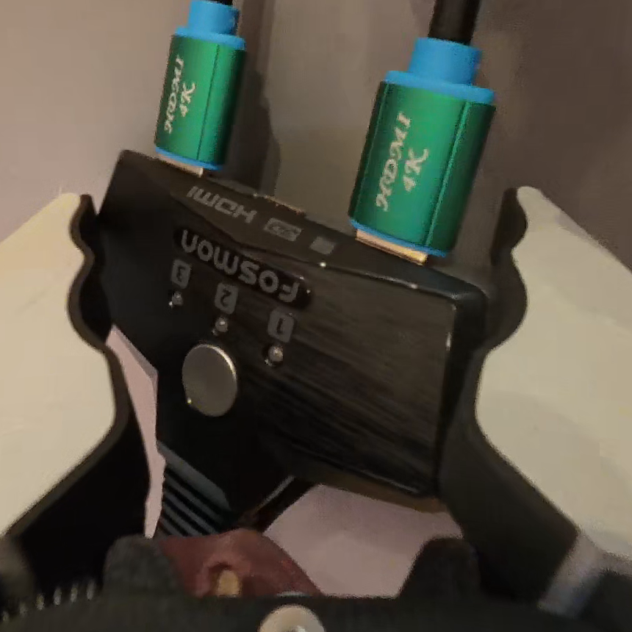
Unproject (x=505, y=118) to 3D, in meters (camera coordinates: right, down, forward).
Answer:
(0.046, -0.049, 0.140)

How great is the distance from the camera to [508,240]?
12.2cm

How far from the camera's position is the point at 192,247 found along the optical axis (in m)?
0.11

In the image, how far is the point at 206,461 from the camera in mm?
123

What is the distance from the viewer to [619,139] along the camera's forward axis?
14.2 cm

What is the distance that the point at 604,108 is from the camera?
0.14 m

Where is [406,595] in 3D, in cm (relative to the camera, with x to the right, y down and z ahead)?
(0.8, 2.5, 6.0)

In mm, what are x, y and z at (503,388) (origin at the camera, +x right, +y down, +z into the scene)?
(24, 8, 80)

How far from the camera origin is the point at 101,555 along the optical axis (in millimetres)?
76

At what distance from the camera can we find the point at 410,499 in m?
0.10

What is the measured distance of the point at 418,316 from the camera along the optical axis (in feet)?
0.31

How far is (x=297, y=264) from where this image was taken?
103mm
